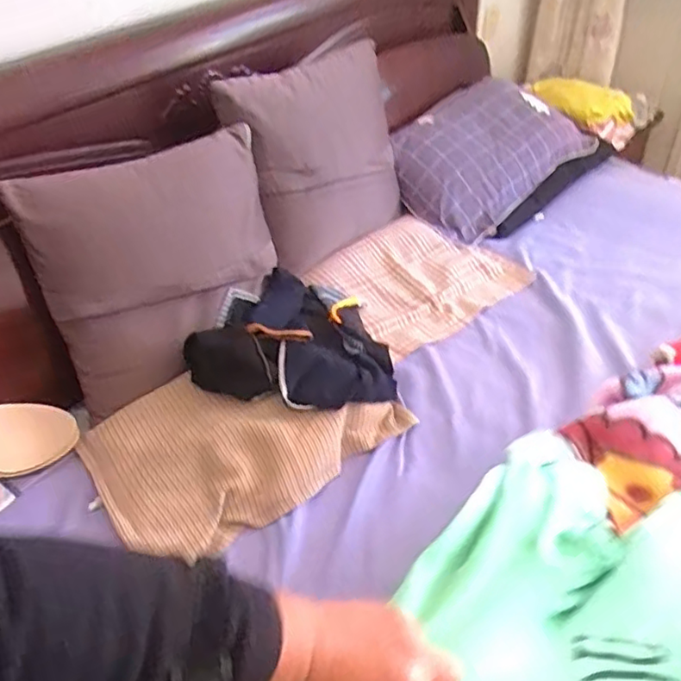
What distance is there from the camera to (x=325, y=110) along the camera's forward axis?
1.295 m

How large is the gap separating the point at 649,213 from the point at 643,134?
772 mm

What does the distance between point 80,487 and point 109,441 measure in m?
0.085

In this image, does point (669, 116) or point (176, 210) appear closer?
point (176, 210)

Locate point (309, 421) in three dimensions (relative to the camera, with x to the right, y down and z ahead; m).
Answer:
(-0.048, 0.125, 0.956)

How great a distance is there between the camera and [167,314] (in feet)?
3.330

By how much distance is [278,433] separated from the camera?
0.943m

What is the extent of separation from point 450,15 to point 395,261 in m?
1.042

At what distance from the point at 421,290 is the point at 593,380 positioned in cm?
39.2

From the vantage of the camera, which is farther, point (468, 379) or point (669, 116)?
point (669, 116)

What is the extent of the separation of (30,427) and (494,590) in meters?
0.776

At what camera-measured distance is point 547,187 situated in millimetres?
1615

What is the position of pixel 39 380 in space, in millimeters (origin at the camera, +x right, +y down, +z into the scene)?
(-634, 84, 1295)

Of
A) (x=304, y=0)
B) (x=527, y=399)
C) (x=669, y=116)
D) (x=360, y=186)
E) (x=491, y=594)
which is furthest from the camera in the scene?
(x=669, y=116)

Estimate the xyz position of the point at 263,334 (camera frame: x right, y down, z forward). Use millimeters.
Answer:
(-127, -9, 1014)

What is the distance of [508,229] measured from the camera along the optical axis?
4.830ft

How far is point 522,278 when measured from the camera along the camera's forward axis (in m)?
1.365

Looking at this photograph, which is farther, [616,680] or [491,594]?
[491,594]

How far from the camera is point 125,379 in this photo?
104.0cm

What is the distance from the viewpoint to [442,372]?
1129mm

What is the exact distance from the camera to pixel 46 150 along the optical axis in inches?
41.73

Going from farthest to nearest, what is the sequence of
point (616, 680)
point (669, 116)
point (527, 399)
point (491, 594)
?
point (669, 116) > point (527, 399) > point (491, 594) > point (616, 680)

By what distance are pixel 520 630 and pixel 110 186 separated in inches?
33.86
